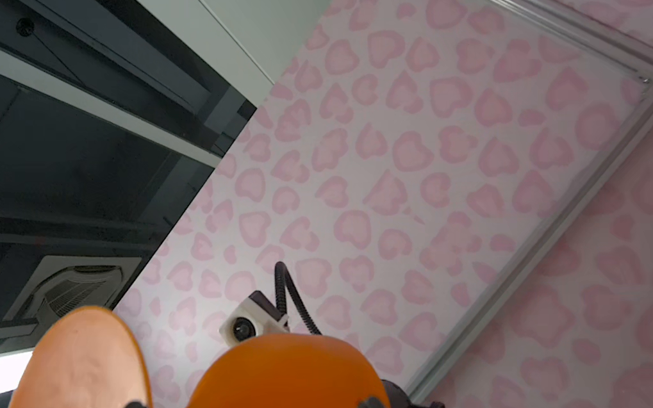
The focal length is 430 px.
Input: between the spot at pixel (311, 41) and the spot at pixel (259, 330) which is further from camera
Output: the spot at pixel (311, 41)
Input: What distance is the spot at pixel (517, 88) from the camera at?
Output: It's about 80.4 centimeters away.
Input: How far back from the lens is the spot at pixel (613, 168)?
Output: 74.5 centimeters from the camera.
